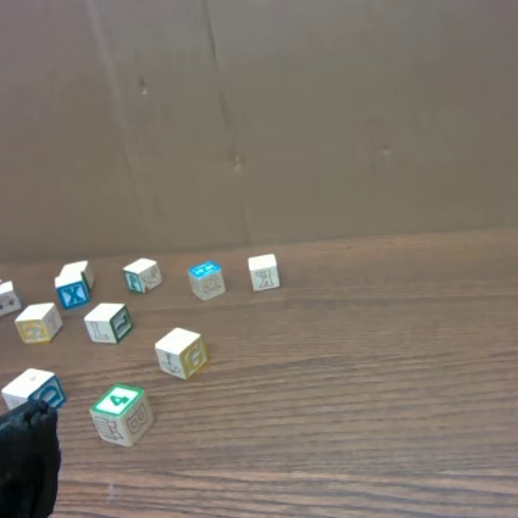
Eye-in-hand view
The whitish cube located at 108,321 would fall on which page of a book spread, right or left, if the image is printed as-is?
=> left
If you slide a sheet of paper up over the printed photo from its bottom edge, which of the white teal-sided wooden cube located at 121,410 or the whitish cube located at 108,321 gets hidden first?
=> the white teal-sided wooden cube
